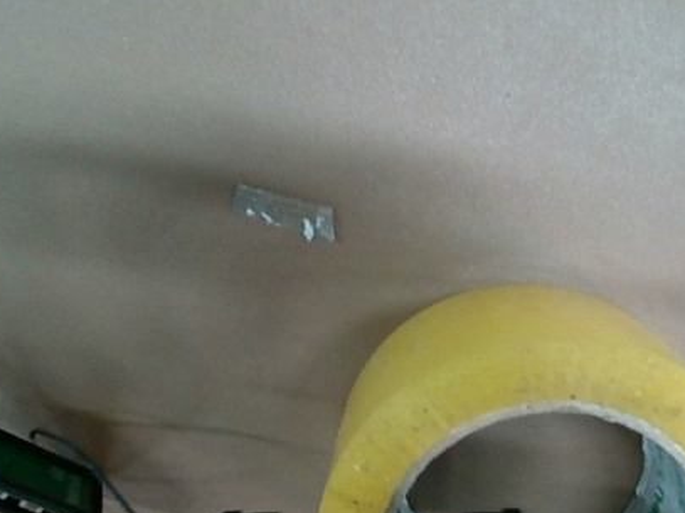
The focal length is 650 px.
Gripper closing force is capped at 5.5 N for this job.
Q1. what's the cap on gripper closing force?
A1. The closing force is capped at 5.5 N.

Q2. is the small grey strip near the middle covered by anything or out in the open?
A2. It's lying out in the open, uncovered.

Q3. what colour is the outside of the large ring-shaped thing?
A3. Yellow

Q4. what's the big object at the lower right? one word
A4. Tape

Q5. the tape seen at (x=541, y=357) or the point at (x=221, y=426) nearer to camera
Use a full sentence.
A5. In the depth comparison of the tape seen at (x=541, y=357) and the point at (x=221, y=426), the closer one is the tape seen at (x=541, y=357).

